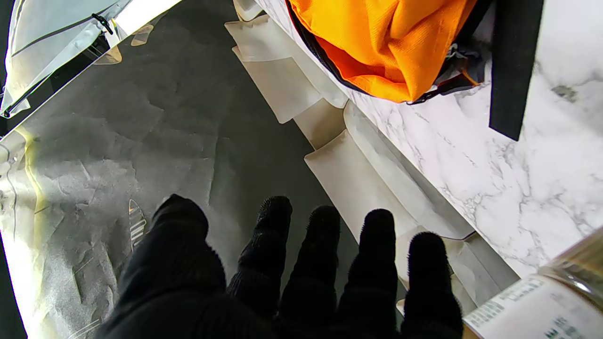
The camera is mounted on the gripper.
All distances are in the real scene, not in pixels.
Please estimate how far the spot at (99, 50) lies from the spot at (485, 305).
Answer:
66.0 in
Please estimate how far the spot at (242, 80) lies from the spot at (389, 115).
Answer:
22.0 in
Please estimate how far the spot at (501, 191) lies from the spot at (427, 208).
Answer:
13.8 in
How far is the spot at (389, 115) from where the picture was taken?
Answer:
15.2 in
